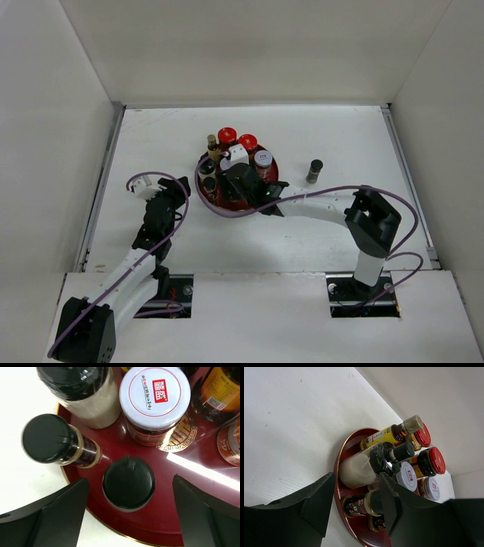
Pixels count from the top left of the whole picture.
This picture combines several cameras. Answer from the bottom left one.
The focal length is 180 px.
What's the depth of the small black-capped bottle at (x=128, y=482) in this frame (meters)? around 0.136 meters
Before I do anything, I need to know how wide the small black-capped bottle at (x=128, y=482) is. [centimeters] around 4.0 centimeters
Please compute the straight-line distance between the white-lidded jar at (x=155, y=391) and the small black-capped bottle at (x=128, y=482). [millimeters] around 81 millimeters
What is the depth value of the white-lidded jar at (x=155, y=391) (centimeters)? around 15.5 centimeters
